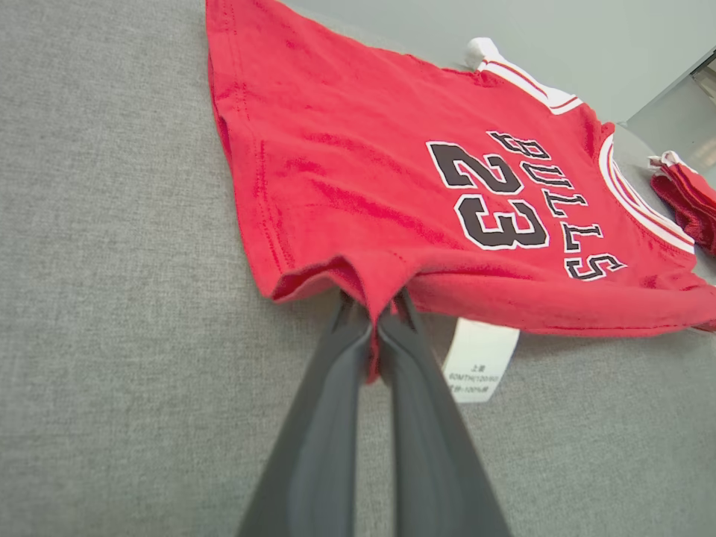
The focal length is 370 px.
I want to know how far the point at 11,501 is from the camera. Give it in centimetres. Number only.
11.2
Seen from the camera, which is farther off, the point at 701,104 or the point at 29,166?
point at 701,104
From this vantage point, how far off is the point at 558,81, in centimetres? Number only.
77.1
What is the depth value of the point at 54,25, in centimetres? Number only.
19.2
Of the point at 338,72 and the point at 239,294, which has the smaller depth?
point at 239,294
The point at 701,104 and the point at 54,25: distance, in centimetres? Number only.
414.3
